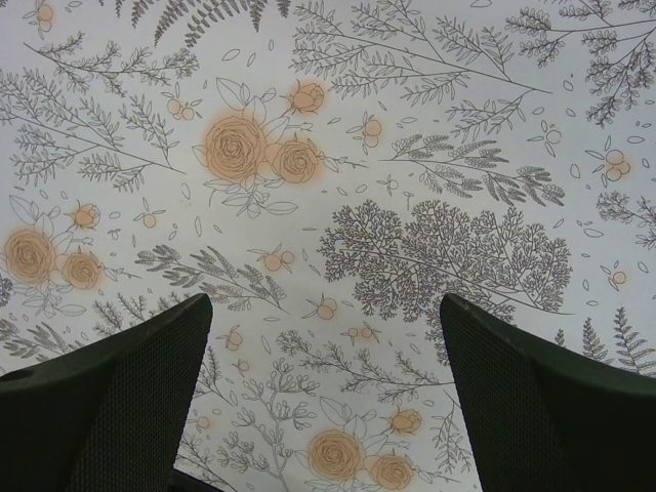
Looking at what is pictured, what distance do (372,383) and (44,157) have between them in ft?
0.894

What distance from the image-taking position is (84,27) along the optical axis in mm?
259

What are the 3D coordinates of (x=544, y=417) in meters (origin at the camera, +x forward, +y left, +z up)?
(0.078, -0.042, -0.033)

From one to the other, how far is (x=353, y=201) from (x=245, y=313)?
104mm

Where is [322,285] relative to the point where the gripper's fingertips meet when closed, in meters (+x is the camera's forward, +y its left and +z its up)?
(0.115, 0.003, -0.004)

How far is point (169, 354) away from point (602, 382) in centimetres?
10.1

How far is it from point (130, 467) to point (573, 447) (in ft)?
0.298

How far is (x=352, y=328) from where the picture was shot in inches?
10.46

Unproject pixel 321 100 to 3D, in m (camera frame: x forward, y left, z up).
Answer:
(0.248, 0.004, 0.092)

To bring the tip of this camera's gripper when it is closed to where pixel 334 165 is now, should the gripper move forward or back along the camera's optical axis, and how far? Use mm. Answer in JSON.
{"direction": "forward", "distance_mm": 103}

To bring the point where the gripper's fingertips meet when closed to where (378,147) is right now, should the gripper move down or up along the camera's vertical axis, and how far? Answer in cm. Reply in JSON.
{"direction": "up", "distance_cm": 8.3}

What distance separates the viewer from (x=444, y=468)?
272mm

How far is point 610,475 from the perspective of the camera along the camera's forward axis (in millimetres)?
62

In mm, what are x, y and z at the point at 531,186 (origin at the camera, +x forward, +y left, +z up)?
(240, -122, 39)

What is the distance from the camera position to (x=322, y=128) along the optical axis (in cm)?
25.0

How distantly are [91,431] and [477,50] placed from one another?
255mm

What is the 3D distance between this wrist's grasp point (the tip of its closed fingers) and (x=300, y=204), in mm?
120

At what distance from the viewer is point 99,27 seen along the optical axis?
0.845 ft

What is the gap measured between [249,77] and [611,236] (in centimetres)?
24.1

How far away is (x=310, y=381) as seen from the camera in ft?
0.900

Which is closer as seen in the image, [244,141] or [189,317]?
[189,317]

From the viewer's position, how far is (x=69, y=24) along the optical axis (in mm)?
260

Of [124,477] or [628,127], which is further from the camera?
[628,127]

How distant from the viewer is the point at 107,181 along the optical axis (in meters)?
0.271

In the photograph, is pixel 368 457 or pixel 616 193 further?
pixel 368 457

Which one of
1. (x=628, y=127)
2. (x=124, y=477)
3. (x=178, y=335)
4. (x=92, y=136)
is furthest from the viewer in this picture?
(x=92, y=136)

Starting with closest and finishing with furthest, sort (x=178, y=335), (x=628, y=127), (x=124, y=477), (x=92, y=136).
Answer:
(x=124, y=477)
(x=178, y=335)
(x=628, y=127)
(x=92, y=136)
